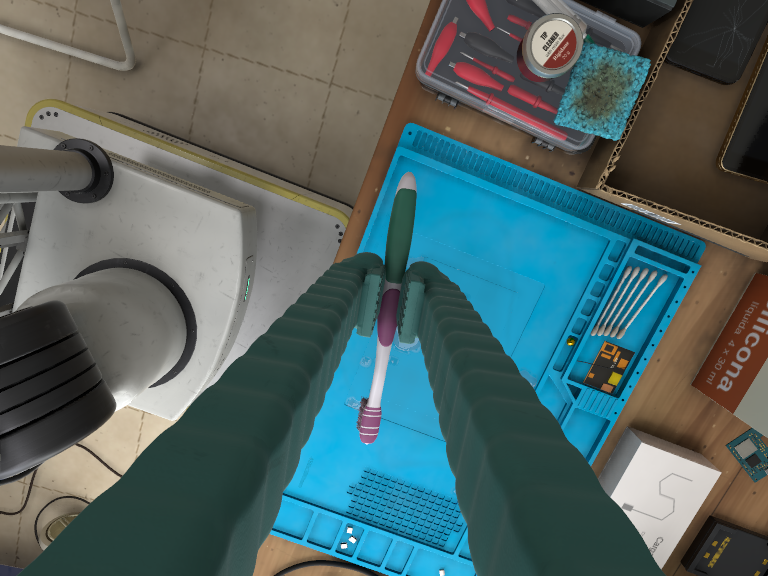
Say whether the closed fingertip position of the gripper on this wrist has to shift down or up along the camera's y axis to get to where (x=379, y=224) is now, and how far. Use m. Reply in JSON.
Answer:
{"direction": "up", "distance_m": 0.064}

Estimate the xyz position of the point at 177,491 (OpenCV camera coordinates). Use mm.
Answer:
(-34, 33, 78)

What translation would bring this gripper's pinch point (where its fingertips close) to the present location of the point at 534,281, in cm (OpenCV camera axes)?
(13.9, -1.1, 14.8)

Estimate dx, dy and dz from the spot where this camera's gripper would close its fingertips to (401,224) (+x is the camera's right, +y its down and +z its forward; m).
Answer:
(0.006, -0.045, -0.007)

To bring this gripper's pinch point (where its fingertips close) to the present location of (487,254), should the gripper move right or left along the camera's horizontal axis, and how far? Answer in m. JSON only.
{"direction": "right", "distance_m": 0.093}

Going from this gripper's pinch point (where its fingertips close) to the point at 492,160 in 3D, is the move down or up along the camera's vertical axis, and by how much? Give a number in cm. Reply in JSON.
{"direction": "up", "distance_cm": 12.0}

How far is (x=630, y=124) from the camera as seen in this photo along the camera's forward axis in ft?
1.252

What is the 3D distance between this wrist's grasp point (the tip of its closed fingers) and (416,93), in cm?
21.3

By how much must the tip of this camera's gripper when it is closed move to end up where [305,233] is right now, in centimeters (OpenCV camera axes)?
(-15.7, -11.1, 61.6)

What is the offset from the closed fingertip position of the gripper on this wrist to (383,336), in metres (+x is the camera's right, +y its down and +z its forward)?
(-0.005, 0.026, 0.004)

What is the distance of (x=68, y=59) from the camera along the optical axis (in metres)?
1.123

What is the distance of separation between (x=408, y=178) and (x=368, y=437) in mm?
176

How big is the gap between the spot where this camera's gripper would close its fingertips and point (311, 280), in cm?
65.4

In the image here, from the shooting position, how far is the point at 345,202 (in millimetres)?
1105

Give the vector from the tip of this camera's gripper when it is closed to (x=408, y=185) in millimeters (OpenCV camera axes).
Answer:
(11, -69, -9)

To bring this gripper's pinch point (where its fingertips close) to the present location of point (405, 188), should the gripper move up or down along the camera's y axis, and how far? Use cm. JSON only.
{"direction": "up", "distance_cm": 6.7}

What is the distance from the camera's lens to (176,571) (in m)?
0.063

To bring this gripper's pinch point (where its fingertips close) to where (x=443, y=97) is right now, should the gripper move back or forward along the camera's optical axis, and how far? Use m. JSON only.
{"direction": "forward", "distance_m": 0.099}
